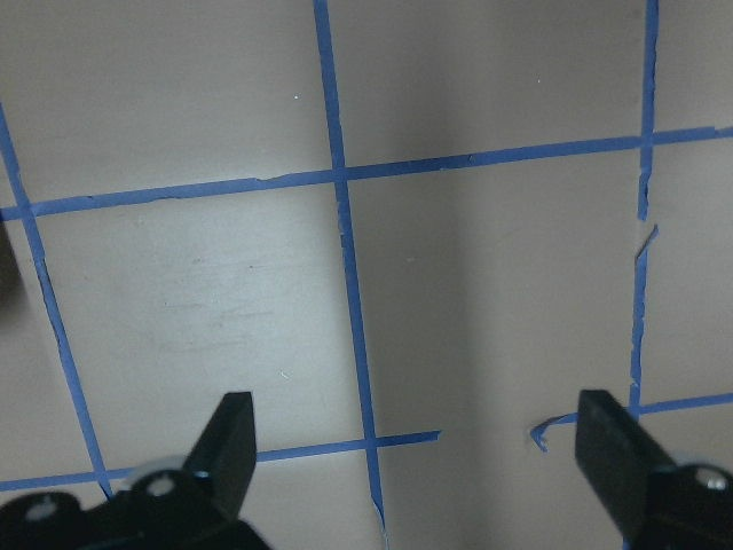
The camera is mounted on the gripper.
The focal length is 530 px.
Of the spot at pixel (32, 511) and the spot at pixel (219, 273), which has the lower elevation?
spot at pixel (219, 273)
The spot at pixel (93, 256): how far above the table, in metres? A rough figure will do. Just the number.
0.00
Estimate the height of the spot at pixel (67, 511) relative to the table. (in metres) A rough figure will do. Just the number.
0.33
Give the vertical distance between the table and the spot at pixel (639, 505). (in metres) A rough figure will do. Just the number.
0.32
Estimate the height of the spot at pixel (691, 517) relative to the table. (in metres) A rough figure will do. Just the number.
0.33
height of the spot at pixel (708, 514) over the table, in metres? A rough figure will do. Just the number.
0.33
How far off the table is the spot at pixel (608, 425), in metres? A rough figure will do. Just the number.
0.30
